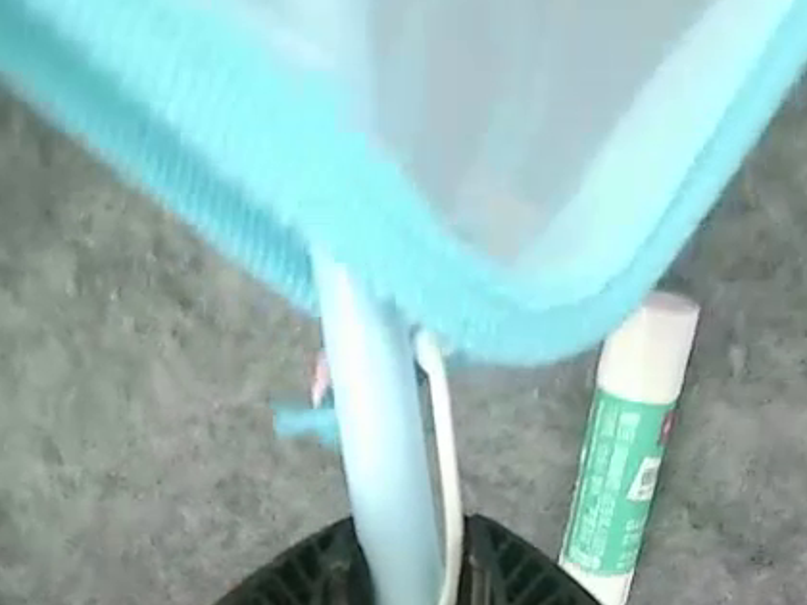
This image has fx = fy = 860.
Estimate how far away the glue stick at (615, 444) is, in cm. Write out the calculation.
Real span ≈ 1.9 cm
Endpoints: (585, 437), (661, 456)
Span in the image = sqrt((661 - 585)^2 + (456 - 437)^2) = 78 px
Distance = focal length * real span / span in the image = 860 * 1.9 / 78 = 20.9 cm
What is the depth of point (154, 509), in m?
0.236
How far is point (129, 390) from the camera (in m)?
0.222
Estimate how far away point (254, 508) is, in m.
0.235
